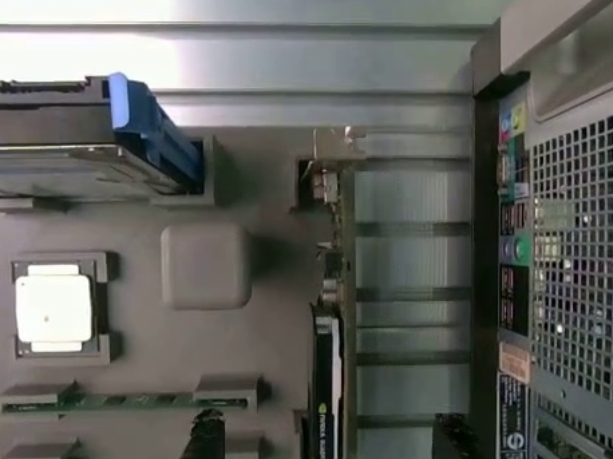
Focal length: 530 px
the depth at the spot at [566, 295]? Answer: Looks like 23 cm.
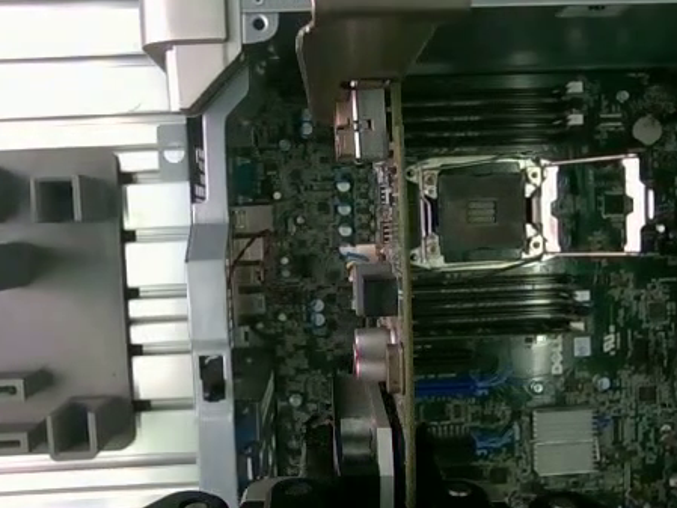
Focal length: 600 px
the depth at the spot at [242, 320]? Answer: Looks like 38 cm.
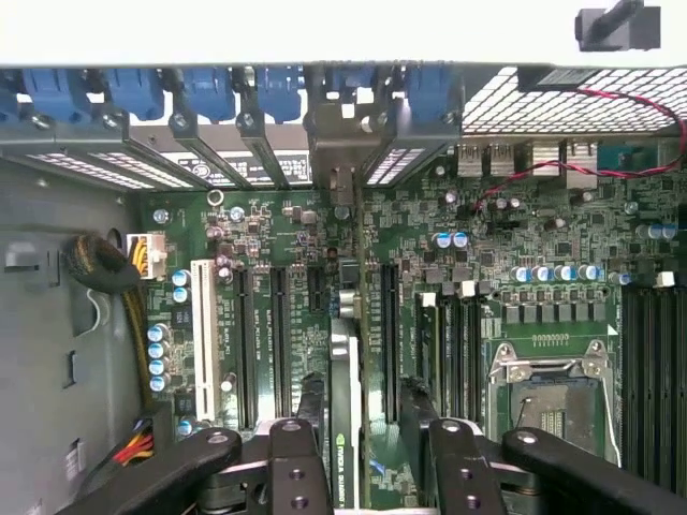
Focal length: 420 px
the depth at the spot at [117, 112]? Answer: Looks like 12 cm.
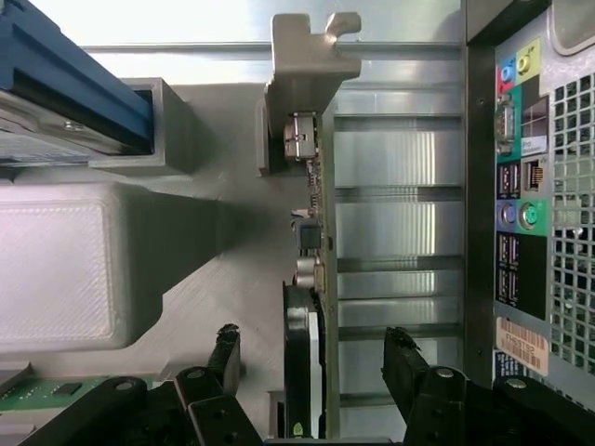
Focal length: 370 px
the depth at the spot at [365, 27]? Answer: Looks like 20 cm.
